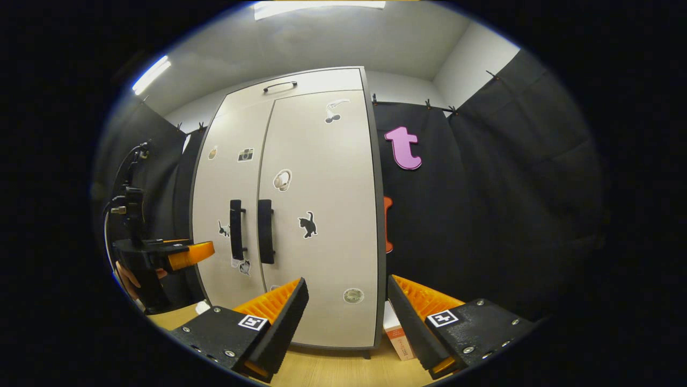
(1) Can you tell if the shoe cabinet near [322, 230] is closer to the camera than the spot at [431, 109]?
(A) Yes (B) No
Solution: (A) Yes
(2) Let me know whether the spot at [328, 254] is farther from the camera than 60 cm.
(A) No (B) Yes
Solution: (A) No
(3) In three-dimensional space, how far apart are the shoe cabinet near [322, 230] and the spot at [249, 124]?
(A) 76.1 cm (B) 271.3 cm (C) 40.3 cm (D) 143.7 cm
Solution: (C) 40.3 cm
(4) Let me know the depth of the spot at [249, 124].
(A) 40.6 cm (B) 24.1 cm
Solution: (A) 40.6 cm
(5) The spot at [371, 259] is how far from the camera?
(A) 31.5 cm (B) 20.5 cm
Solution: (A) 31.5 cm
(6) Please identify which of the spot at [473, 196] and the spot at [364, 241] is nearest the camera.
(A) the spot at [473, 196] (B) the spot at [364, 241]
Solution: (B) the spot at [364, 241]
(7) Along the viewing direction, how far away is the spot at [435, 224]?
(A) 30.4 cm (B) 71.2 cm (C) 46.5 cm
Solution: (B) 71.2 cm
